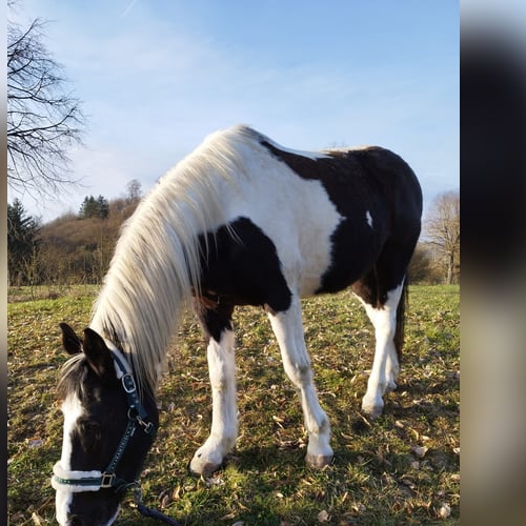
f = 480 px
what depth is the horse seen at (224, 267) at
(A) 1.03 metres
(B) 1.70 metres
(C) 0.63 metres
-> B
